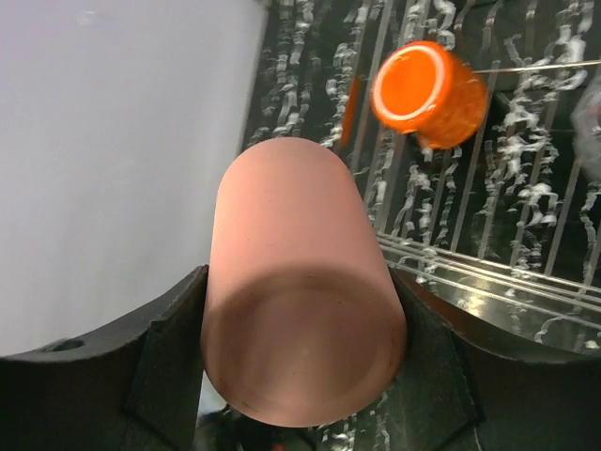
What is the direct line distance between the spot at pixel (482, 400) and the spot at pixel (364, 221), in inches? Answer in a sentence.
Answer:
The vector from the spot at pixel (482, 400) to the spot at pixel (364, 221) has a length of 3.2 in.
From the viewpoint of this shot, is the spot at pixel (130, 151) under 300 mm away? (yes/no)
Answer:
no
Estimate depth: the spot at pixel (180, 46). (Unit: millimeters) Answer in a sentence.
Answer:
Seen from the camera, the spot at pixel (180, 46) lies at a depth of 671 mm.
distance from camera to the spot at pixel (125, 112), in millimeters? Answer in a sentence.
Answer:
From the viewpoint of this photo, the spot at pixel (125, 112) is 631 mm away.
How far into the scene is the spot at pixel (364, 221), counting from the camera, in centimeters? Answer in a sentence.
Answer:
The depth of the spot at pixel (364, 221) is 13.9 cm.
